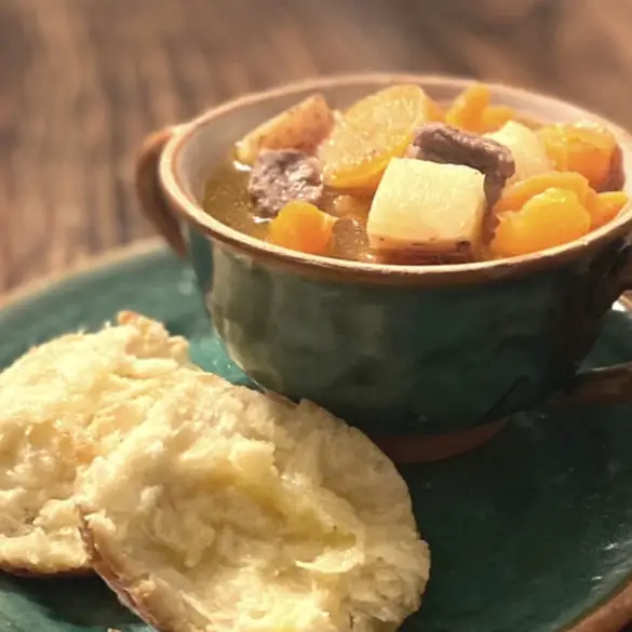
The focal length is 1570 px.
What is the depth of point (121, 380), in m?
0.399
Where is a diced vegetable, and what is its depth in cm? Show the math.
Location: (427, 207)
Endpoints: (368, 213), (484, 202)
Apparent size = √((484 - 368)² + (213 - 202)²) = 117 px
Actual size ≈ 2.7 cm
Distance = focal length · actual size / apparent size = 1570 · 2.7 / 117 = 36.2 cm
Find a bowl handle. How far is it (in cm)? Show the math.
Location: (156, 192)
Endpoints: (147, 136), (178, 255)
Apparent size = √((178 - 147)² + (255 - 136)²) = 123 px
Actual size ≈ 3.5 cm
Distance = focal length · actual size / apparent size = 1570 · 3.5 / 123 = 44.7 cm
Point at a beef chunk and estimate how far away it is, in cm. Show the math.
Location: (465, 155)
Endpoints: (415, 132), (512, 174)
Apparent size = √((512 - 415)² + (174 - 132)²) = 106 px
Actual size ≈ 2.6 cm
Distance = focal length · actual size / apparent size = 1570 · 2.6 / 106 = 38.5 cm
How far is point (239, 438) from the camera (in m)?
0.367
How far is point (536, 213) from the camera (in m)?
0.369
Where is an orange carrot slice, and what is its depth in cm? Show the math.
Location: (303, 228)
Endpoints: (270, 224), (331, 231)
Apparent size = √((331 - 270)² + (231 - 224)²) = 61 px
Actual size ≈ 1.5 cm
Distance = focal length · actual size / apparent size = 1570 · 1.5 / 61 = 38.6 cm
